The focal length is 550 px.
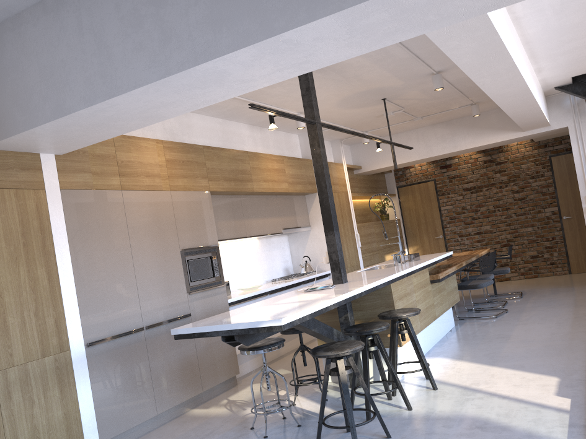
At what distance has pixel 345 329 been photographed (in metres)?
4.03

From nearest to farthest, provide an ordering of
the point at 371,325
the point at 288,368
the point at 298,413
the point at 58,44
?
the point at 58,44 < the point at 371,325 < the point at 298,413 < the point at 288,368

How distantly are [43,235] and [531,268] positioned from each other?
28.2 ft

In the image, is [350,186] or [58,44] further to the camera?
[350,186]

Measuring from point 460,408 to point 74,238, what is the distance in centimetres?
303

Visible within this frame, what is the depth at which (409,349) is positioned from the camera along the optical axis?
511 cm

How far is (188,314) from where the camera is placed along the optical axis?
4992 millimetres

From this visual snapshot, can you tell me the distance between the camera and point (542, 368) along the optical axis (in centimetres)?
438

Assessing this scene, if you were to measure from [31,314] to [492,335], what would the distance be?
176 inches

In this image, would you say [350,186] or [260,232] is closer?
[260,232]

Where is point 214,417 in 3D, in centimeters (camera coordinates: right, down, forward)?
(-66, 165, 455)

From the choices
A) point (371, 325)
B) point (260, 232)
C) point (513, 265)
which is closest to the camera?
point (371, 325)

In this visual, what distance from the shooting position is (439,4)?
2.45 meters

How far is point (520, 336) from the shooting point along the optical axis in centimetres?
558

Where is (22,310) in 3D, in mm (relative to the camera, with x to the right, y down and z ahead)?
(-1782, 601, 3632)

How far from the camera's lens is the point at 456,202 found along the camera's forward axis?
10.5 m

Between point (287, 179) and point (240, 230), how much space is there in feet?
3.75

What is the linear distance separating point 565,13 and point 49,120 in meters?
4.17

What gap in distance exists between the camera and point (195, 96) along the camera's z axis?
127 inches

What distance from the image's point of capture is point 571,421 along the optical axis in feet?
10.5

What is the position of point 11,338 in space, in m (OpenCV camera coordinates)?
(-1.81, 0.76, 3.53)

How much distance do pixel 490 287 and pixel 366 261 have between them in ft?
7.88

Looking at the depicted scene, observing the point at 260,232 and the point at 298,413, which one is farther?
the point at 260,232
